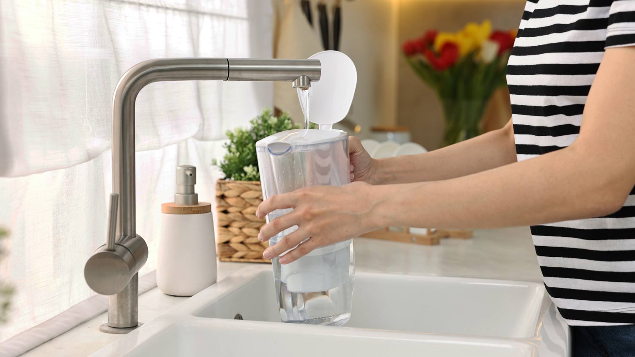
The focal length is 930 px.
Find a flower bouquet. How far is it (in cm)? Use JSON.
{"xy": [462, 72], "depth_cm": 279.4}
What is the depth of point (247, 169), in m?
1.541
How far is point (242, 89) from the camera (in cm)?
180.5
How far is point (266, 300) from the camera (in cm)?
140.6
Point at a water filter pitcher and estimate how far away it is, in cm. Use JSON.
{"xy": [324, 264], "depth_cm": 111.6}
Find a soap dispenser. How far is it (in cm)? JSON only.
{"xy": [186, 241], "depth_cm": 132.6}
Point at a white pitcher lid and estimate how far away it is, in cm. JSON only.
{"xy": [298, 139], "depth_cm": 110.1}
